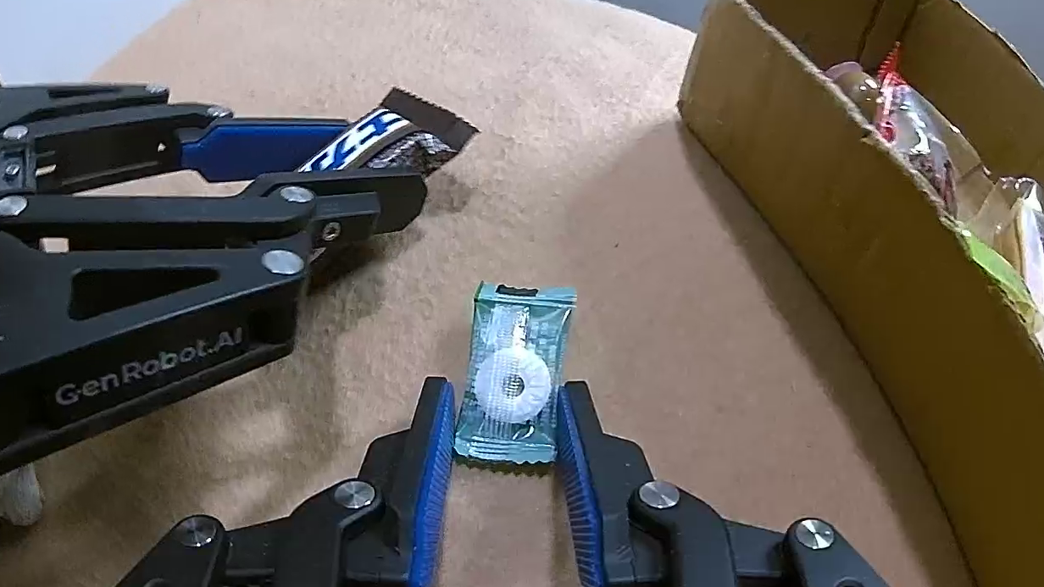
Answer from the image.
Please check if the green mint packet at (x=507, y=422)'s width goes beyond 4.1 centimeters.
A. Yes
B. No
B.

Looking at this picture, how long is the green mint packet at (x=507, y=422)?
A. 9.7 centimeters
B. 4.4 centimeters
B.

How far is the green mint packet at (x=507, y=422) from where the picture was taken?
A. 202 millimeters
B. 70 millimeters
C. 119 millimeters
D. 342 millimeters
C.

